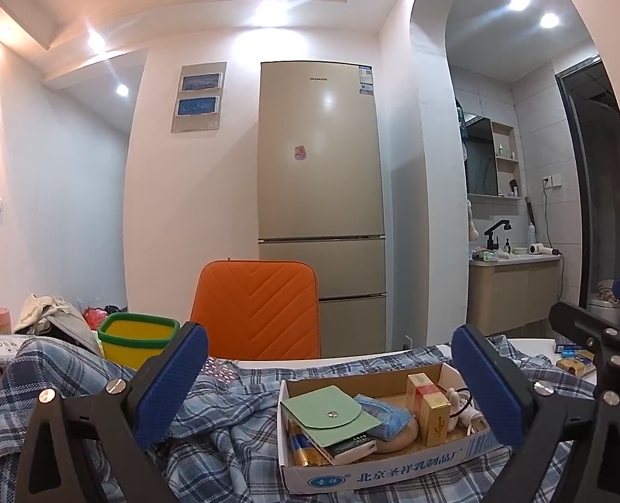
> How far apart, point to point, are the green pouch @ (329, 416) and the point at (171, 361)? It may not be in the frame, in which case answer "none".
Around 226 mm.
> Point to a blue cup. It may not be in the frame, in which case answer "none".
none
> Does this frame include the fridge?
Yes.
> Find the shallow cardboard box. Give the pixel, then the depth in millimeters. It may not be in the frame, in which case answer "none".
(376, 475), 191 mm
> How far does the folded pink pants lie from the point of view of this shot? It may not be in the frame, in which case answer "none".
none
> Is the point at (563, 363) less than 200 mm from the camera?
No.
